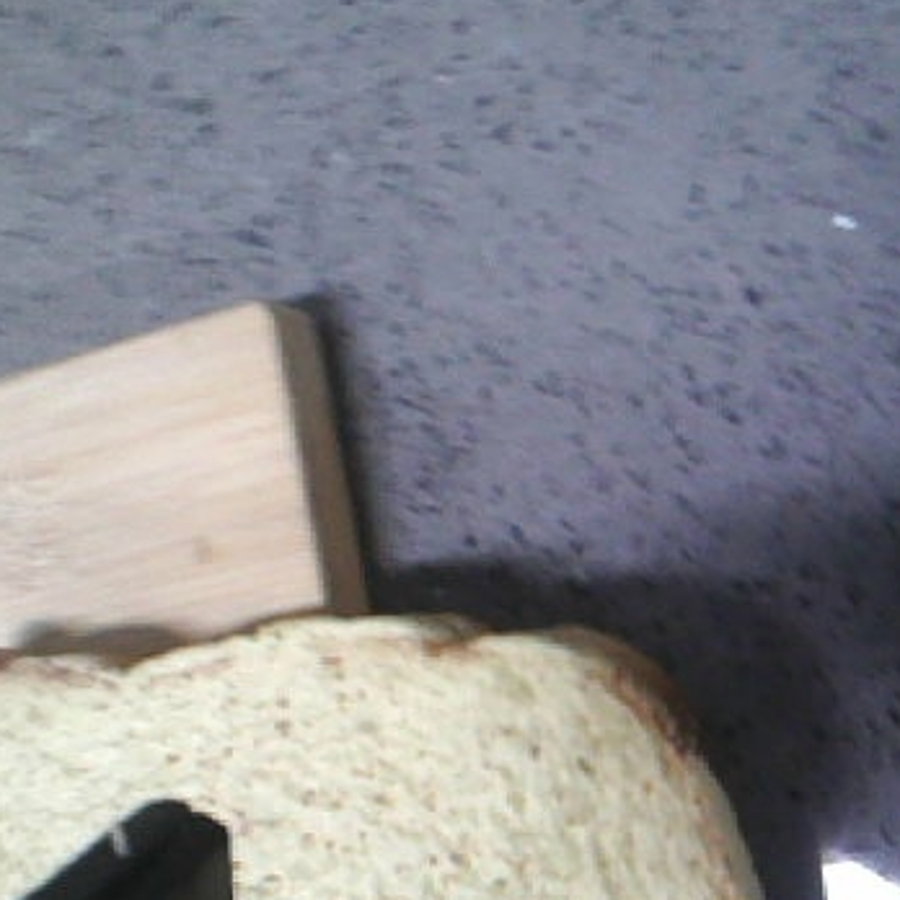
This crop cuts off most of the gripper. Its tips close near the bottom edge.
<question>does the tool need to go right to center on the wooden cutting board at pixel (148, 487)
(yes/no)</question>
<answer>No.</answer>
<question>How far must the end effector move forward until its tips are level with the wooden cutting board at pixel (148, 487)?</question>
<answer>The wooden cutting board at pixel (148, 487) lies ahead of the gripper tips, along the gripper axis, by 12.9 cm.</answer>
